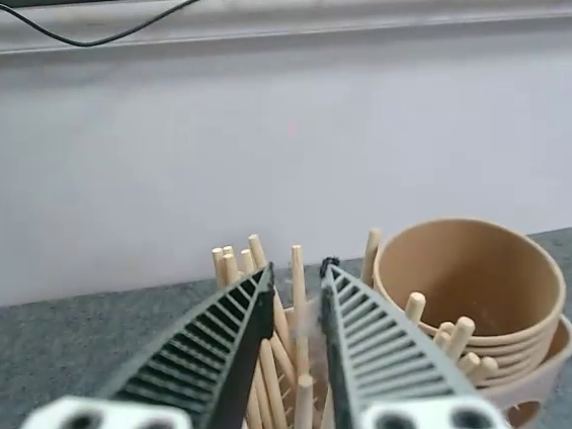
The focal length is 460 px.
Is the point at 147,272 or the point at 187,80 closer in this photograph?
the point at 187,80

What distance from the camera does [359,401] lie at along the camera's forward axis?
0.082 metres

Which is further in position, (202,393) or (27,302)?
(27,302)

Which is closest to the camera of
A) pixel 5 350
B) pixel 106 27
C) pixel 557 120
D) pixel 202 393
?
pixel 202 393

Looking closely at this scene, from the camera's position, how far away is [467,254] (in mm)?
227

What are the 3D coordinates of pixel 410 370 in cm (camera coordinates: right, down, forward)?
(2.4, 3.0, 8.9)

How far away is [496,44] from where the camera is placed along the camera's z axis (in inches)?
16.19

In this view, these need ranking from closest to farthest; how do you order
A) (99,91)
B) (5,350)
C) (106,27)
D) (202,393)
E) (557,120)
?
1. (202,393)
2. (106,27)
3. (99,91)
4. (5,350)
5. (557,120)

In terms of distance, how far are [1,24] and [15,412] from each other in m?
0.287

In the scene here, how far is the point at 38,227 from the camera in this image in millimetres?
419

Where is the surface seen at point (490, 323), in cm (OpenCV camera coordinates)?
(10.2, 5.4, 23.1)

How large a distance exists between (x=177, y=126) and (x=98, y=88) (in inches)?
2.70

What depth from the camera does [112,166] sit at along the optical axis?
0.404m

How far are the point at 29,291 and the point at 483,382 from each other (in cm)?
42.0

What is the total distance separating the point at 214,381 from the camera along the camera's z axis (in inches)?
3.54

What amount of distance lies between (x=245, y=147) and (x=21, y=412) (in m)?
0.278

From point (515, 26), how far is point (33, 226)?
0.470 meters

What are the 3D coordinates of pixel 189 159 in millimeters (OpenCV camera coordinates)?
(-87, -50, 414)

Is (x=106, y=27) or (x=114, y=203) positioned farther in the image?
(x=114, y=203)

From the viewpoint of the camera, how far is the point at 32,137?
1.246 ft

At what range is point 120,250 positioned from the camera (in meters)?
0.445

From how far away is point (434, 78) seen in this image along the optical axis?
41.7cm

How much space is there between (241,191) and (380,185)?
141mm
